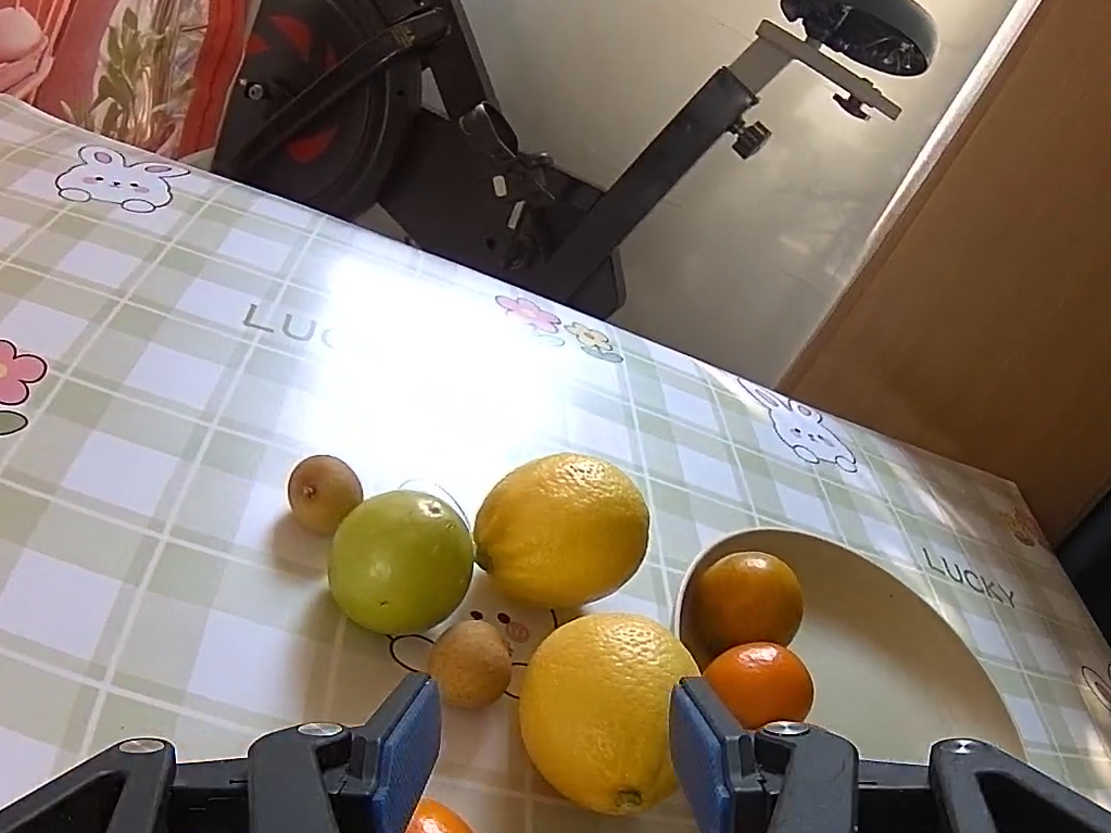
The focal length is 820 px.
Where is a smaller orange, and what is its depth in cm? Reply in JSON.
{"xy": [759, 681], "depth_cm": 26.2}
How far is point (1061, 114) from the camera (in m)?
0.49
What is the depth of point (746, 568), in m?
0.29
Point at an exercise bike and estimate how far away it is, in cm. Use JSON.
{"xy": [330, 123], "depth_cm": 103.8}
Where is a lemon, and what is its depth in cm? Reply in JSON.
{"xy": [596, 691], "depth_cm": 21.3}
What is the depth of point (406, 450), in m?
0.32
